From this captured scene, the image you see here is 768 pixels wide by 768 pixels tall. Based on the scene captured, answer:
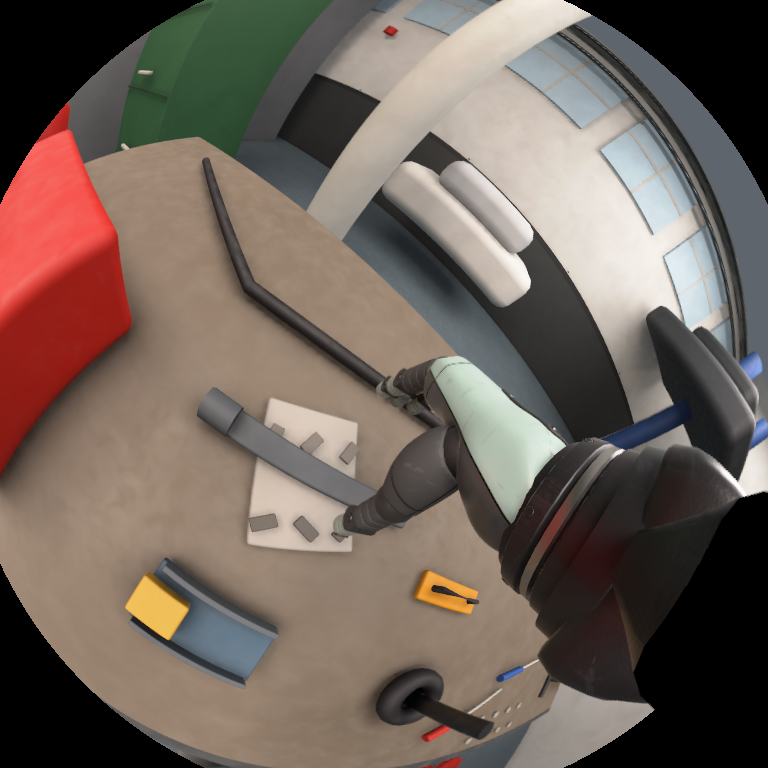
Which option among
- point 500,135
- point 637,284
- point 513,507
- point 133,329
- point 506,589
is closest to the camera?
point 513,507

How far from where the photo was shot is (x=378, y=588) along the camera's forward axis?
26.8cm

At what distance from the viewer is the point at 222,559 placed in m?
0.187

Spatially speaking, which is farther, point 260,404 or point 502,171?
point 502,171

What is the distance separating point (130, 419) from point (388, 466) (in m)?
0.353

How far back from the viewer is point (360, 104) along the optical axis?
1894 mm

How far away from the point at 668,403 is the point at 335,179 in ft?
18.321

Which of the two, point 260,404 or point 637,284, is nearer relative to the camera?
point 260,404

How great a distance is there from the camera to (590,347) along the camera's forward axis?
2804 mm

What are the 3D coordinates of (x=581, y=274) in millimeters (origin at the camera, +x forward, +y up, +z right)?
(2333, 1379, 2487)

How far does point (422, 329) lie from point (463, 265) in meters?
1.742

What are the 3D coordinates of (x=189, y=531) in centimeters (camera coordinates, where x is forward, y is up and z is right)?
(18.0, -15.4, -20.3)

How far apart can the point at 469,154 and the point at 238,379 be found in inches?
134.49

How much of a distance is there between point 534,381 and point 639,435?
182.9 cm

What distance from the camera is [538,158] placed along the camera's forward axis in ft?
5.583

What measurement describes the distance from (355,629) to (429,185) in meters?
2.400

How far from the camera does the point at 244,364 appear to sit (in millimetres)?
300

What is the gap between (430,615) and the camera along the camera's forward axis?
11.08 inches

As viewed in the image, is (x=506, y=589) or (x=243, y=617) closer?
(x=243, y=617)

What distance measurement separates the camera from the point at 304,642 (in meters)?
0.180

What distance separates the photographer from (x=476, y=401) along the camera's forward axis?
3.79 inches

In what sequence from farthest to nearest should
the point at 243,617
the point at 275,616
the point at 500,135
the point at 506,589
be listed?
the point at 500,135 > the point at 506,589 > the point at 275,616 > the point at 243,617

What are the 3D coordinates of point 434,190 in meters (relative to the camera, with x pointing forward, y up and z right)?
(1.619, 1.557, 0.406)
